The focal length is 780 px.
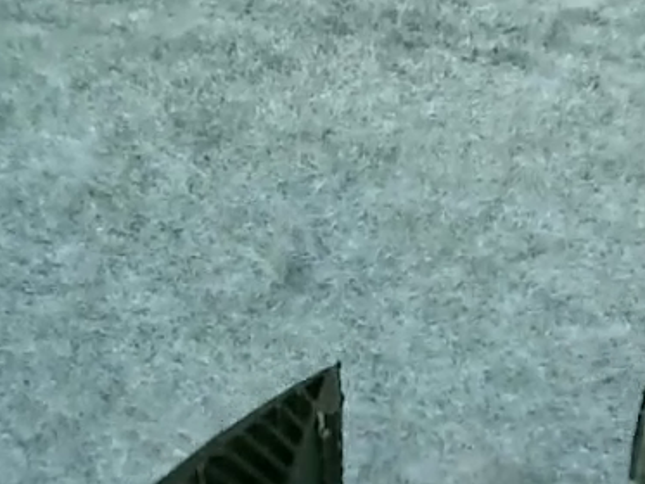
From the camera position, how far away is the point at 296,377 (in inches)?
6.29

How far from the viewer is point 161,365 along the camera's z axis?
0.539ft

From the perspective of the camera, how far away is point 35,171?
0.542ft

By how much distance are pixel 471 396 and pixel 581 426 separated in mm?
23

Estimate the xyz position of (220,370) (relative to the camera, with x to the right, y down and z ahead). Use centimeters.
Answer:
(-2.1, 2.7, 16.2)

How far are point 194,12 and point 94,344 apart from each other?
70 mm

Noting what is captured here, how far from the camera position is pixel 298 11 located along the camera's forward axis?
15.5 cm

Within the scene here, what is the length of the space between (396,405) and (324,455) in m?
0.042

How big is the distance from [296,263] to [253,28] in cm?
4.7

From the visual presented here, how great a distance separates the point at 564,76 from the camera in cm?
14.8

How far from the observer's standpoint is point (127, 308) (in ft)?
0.540

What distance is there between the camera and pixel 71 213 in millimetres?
165

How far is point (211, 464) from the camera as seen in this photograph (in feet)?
0.345

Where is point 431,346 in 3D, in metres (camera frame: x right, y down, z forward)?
(0.022, 0.021, 0.155)

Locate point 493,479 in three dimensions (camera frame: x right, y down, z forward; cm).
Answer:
(3.5, 4.9, 15.6)

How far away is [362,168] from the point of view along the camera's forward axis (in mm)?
155

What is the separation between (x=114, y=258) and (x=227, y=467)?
71 millimetres

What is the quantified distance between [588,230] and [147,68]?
0.093 meters
